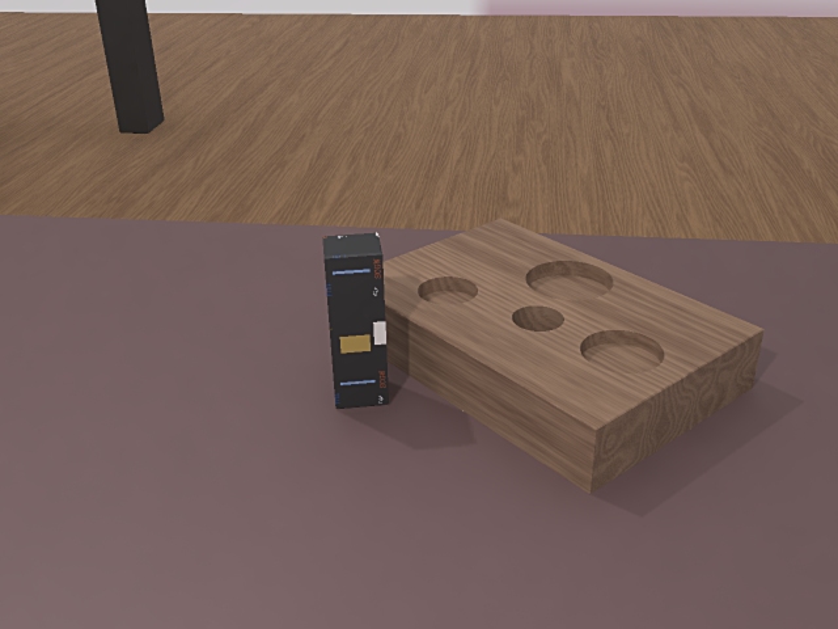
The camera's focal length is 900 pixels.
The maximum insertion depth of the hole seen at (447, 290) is 0.8 centimeters.
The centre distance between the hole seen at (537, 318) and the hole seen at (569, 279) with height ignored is 4.5 centimeters.
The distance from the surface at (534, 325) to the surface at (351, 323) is 9.8 centimeters.
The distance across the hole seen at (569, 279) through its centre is 4.5 centimeters.
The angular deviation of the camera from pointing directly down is 61 degrees.
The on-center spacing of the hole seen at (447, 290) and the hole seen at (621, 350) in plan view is 9.7 centimeters.
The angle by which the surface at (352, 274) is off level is 90 degrees.
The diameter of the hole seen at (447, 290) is 3.1 centimeters.
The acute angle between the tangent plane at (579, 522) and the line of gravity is 90 degrees.
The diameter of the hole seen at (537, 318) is 2.5 centimeters.
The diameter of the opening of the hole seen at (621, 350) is 3.7 centimeters.
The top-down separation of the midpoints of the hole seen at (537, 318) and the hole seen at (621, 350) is 4.6 centimeters.
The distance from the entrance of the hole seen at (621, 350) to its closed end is 0.7 centimeters.
